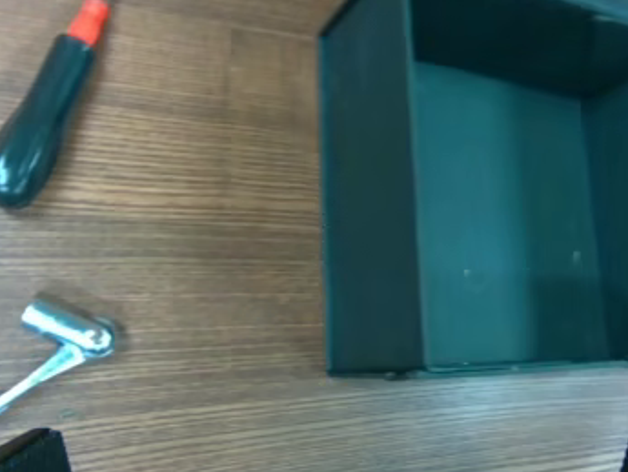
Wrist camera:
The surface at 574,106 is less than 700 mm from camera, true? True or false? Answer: true
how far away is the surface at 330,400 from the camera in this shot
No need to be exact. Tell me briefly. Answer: Seen from the camera, the surface at 330,400 lies at a depth of 280 mm.
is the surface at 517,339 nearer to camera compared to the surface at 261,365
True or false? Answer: false
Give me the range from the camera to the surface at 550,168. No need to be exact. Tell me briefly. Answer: Seen from the camera, the surface at 550,168 lies at a depth of 369 mm.
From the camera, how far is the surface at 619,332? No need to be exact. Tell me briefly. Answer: From where the picture was taken, the surface at 619,332 is about 352 mm away.
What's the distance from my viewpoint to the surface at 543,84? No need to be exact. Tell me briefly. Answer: The surface at 543,84 has a depth from the camera of 367 mm.
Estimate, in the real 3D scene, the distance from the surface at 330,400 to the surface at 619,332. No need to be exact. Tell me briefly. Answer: The surface at 330,400 and the surface at 619,332 sit about 196 mm from each other.
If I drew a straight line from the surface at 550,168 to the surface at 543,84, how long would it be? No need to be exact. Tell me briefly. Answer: The distance of the surface at 550,168 from the surface at 543,84 is about 53 mm.
